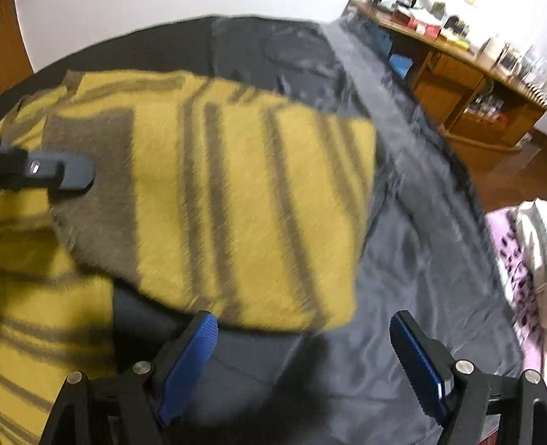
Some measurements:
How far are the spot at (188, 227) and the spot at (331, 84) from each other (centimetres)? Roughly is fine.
27 cm
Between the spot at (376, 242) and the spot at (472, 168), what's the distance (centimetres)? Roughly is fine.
171 cm
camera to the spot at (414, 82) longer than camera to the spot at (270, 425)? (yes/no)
yes
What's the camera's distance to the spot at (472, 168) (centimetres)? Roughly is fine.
133 cm
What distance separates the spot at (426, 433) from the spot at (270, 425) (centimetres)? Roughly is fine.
11 cm
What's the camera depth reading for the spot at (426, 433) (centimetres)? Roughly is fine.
12 cm
